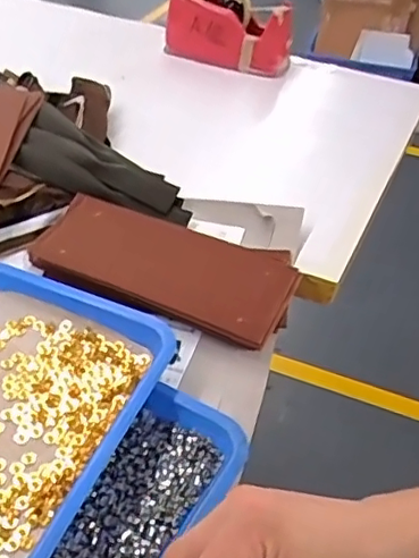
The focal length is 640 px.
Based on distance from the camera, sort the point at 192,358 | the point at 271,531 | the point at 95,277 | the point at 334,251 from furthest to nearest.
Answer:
the point at 334,251
the point at 95,277
the point at 192,358
the point at 271,531

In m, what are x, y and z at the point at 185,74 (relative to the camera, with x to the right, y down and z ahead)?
(-0.038, -0.310, 1.028)

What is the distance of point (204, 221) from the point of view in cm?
73.8

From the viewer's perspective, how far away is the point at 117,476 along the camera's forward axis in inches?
19.73

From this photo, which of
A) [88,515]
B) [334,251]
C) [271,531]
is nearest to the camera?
[271,531]

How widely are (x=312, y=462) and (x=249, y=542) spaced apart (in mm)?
1188

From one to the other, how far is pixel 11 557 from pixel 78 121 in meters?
0.570

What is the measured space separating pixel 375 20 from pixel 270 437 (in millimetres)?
1495

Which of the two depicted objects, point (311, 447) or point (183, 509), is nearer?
point (183, 509)

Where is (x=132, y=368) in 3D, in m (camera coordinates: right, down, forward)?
(-0.067, 0.078, 0.551)

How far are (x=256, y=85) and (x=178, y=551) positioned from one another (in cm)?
85.3

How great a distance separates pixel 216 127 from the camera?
3.489ft

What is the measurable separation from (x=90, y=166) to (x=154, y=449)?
1.178 feet

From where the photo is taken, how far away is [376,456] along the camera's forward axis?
142.3cm

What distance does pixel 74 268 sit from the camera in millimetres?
658

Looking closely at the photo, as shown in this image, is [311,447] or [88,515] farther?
[311,447]

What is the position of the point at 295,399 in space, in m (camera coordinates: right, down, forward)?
(0.193, 0.274, 1.441)

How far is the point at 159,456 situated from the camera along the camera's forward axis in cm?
52.0

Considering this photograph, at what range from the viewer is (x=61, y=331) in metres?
0.574

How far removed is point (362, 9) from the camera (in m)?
2.221

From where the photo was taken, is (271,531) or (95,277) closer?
(271,531)

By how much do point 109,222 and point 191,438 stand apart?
0.278 meters

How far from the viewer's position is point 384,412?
56.41 inches
